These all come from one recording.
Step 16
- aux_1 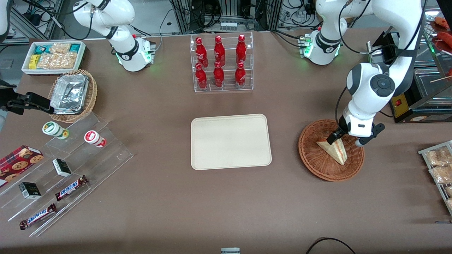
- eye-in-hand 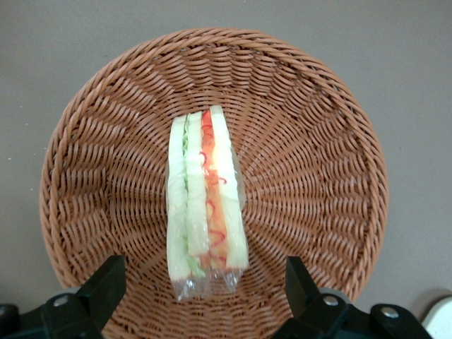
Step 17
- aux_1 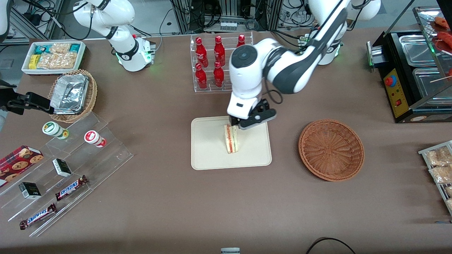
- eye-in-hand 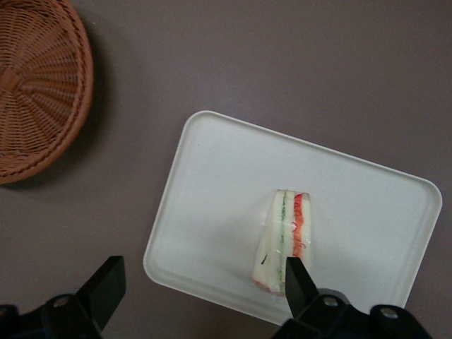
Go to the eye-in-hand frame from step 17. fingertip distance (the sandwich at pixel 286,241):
21.3 cm
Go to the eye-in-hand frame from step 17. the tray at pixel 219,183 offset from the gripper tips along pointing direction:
24.2 cm
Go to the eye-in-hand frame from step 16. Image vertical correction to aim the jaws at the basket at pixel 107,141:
up
